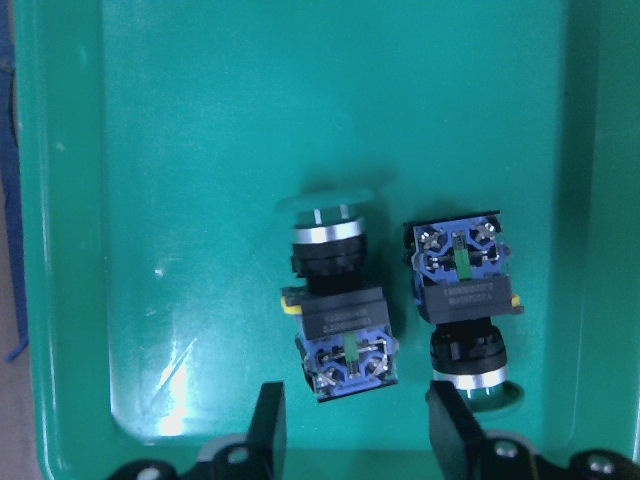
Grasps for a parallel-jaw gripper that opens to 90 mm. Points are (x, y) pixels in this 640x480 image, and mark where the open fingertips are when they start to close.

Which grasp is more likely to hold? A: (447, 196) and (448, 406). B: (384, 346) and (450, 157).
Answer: A

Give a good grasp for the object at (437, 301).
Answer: [[432, 200], [468, 406]]

